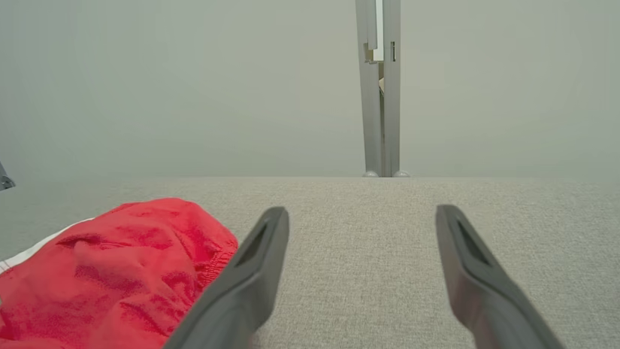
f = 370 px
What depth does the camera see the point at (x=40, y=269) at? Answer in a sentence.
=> The depth of the point at (x=40, y=269) is 291 mm.
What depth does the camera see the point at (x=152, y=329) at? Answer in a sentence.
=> The depth of the point at (x=152, y=329) is 215 mm.
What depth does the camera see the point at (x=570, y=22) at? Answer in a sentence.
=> The depth of the point at (x=570, y=22) is 572 mm.
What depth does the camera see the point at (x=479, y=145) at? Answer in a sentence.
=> The depth of the point at (x=479, y=145) is 701 mm.
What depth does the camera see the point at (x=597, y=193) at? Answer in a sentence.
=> The depth of the point at (x=597, y=193) is 382 mm.
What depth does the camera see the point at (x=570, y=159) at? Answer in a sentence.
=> The depth of the point at (x=570, y=159) is 660 mm.
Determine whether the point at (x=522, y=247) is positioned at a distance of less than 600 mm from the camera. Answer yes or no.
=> Yes
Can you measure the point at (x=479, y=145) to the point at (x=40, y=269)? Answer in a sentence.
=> In the real scene, the point at (x=479, y=145) and the point at (x=40, y=269) are separated by 683 mm, point to point.
